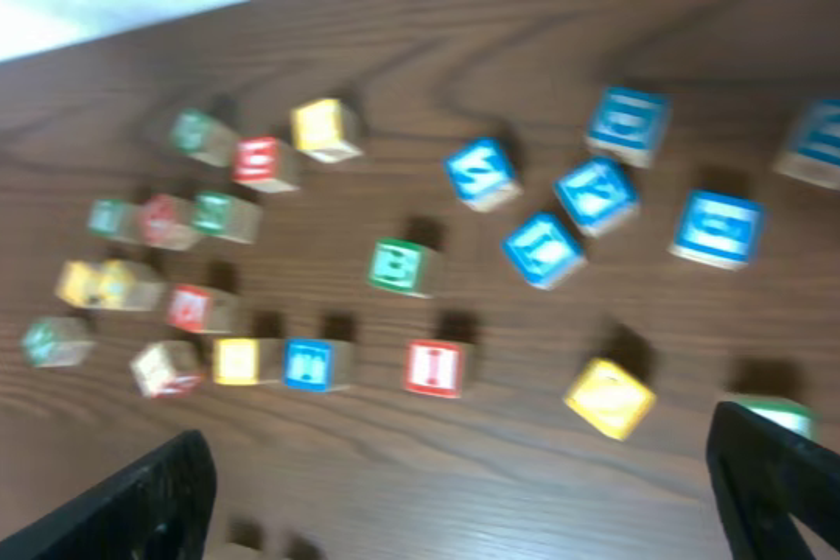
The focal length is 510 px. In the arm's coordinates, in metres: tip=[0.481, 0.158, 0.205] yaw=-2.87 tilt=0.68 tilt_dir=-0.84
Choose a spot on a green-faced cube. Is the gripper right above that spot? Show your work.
Green-faced cube: at (403, 266)
Where the gripper would land: (571, 398)
Gap right in the image ≈ -0.090 m
Gap up in the image ≈ 0.076 m
Image right, in the arm's axes = (cos(yaw), sin(yaw)) = (cos(-2.87), sin(-2.87)) = (-0.963, -0.268)
Image up, in the arm's axes = (-sin(yaw), cos(yaw)) = (0.268, -0.963)
Move = gap right × image right + gap up × image up = -0.090 × (-0.963, -0.268) + 0.076 × (0.268, -0.963) = (0.107, -0.049) m
New position = tip + move = (0.481, 0.158) + (0.107, -0.049) = (0.588, 0.109) m
Length of the move = √(0.107² + (-0.049)²) = 0.118 m
Lined up (within 0.02 m)? 0.118 ≥ 0.02, so no
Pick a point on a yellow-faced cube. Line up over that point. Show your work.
Yellow-faced cube: at (610, 397)
Where the gripper would land: (571, 398)
Gap right in the image ≈ 0.023 m
Gap up in the image ≈ 0.003 m
Image right, in the arm's axes = (cos(yaw), sin(yaw)) = (cos(-2.87), sin(-2.87)) = (-0.963, -0.268)
Image up, in the arm's axes = (-sin(yaw), cos(yaw)) = (0.268, -0.963)
Move = gap right × image right + gap up × image up = 0.023 × (-0.963, -0.268) + 0.003 × (0.268, -0.963) = (-0.021, -0.009) m
New position = tip + move = (0.481, 0.158) + (-0.021, -0.009) = (0.460, 0.149) m
Length of the move = √((-0.021)² + (-0.009)²) = 0.023 m
Lined up before the move (within 0.02 m)? 0.023 ≥ 0.02, so no
